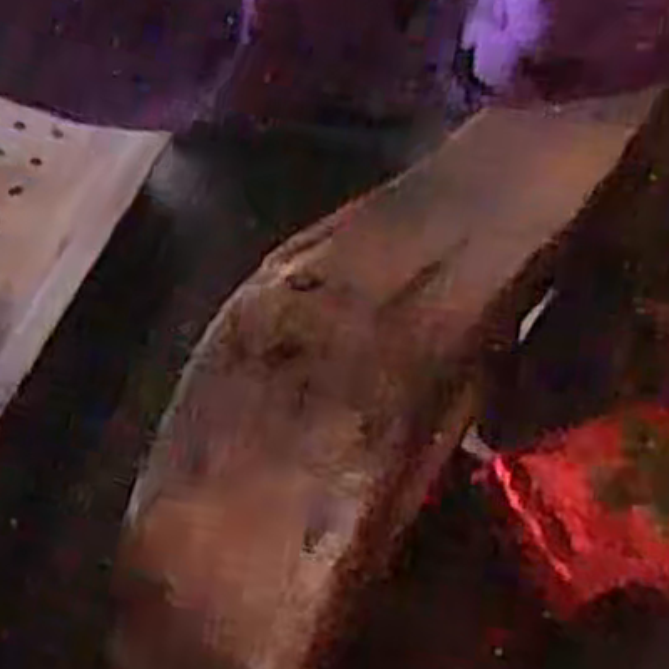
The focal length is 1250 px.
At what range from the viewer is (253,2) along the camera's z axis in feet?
0.966

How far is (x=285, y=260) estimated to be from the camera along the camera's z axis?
0.402 metres

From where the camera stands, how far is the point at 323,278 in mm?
397

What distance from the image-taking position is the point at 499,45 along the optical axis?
26.8cm

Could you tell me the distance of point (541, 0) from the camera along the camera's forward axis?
0.818 feet

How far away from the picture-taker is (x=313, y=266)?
401mm
